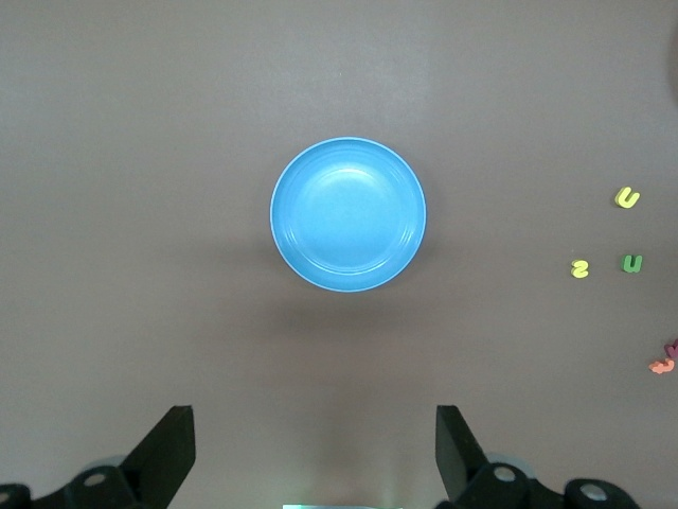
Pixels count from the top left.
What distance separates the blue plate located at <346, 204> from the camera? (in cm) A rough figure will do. 53
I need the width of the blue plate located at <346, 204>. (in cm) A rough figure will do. 20
